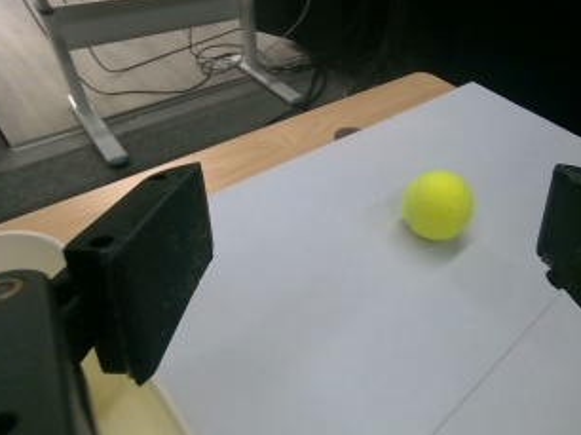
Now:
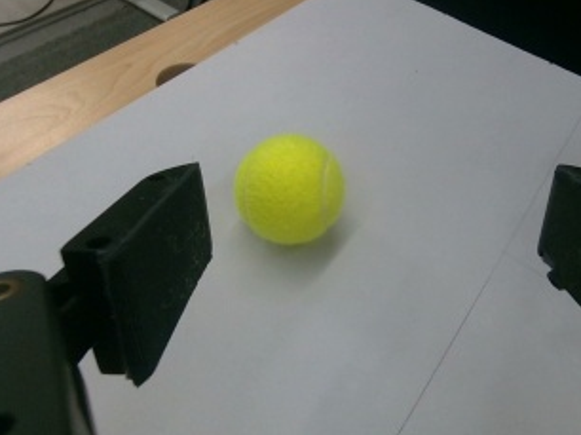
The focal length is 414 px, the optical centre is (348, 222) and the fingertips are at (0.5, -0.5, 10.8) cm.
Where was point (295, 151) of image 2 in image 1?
[450, 177]
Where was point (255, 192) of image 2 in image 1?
[422, 198]
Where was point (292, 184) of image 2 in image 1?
[447, 196]
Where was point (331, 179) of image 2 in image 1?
[469, 199]
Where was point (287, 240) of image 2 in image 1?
[433, 236]
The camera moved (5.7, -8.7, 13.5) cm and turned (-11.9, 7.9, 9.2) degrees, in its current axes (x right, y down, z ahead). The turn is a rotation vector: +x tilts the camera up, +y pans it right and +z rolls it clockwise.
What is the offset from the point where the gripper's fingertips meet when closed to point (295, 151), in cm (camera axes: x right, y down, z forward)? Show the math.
Match in image 1: (450, 177)
Lens distortion: small
Corrected for the turn = (450, 177) rotated by (11.9, -7.9, -9.2) degrees = (379, 77)
Disparity in x = 379 - 295 = 84 px
Pixels from centre = 379 - 348 = 31 px
Depth = (focal length × move right - pixels from centre × move ahead) / disparity = (414 × 5.7 - 31 × 13.5) / 84 = (2359.8 - 418.5) / 84 = 1941.3 / 84 = 23.1 cm
Right of the camera = (x - centre x) × depth / focal length = (295 - 348) × 23.1 / 414 = -3.0 cm
Down from the camera = (y - centre y) × depth / focal length = (151 - 222) × 23.1 / 414 = -4.0 cm
From the fingertips = (right, down, depth) - fingertips = (-3.0, -4.0, 23.1) - (0.5, -0.5, 10.8) = (-3.5, -3.5, 12.3) cm
Between the fingers? no
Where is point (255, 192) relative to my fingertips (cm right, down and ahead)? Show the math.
Match in image 1: (422, 198)
Lens distortion: small
Corrected for the turn = (422, 198) rotated by (11.9, -7.9, -9.2) degrees = (354, 103)
Disparity in x = 354 - 255 = 99 px
Pixels from centre = 354 - 348 = 6 px
Depth = (focal length × move right - pixels from centre × move ahead) / disparity = (414 × 5.7 - 6 × 13.5) / 99 = (2359.8 - 81) / 99 = 2278.8 / 99 = 23.0 cm
Right of the camera = (x - centre x) × depth / focal length = (255 - 348) × 23.0 / 414 = -5.2 cm
Down from the camera = (y - centre y) × depth / focal length = (192 - 222) × 23.0 / 414 = -1.7 cm
From the fingertips = (right, down, depth) - fingertips = (-5.2, -1.7, 23.0) - (0.5, -0.5, 10.8) = (-5.7, -1.2, 12.2) cm
Between the fingers? no
